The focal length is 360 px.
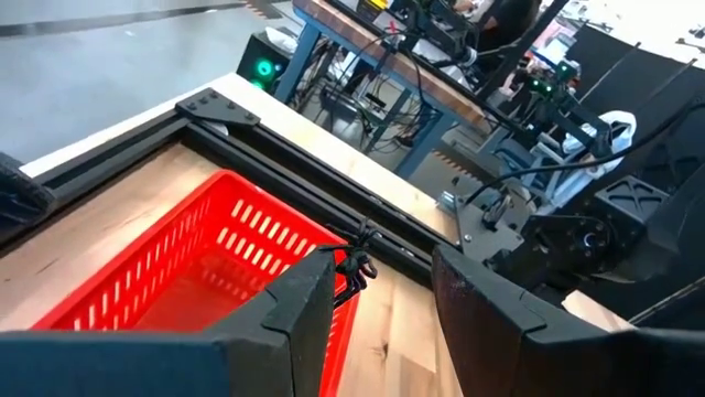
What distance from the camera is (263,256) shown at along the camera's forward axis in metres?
0.251

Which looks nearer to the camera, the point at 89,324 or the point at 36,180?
the point at 89,324

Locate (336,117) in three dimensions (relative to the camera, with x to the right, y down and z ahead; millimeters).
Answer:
(-120, -555, 2363)

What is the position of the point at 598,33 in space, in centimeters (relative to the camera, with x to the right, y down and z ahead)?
(223.5, -153.5, 323.1)

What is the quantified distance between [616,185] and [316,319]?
0.333 metres

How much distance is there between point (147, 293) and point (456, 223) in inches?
13.75

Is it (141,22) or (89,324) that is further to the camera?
(141,22)

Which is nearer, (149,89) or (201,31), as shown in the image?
(149,89)

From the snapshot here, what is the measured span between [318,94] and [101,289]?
7.309 ft

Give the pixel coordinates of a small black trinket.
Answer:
[353, 268]

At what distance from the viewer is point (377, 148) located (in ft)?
8.309

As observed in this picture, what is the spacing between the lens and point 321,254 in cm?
9.5

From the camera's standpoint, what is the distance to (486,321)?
72mm

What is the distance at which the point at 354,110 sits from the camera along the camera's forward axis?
2.351m

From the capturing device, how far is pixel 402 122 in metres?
2.482

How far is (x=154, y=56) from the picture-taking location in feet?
6.517

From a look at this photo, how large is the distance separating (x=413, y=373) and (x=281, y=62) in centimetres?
163.8

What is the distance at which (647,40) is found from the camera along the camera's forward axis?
3.005m
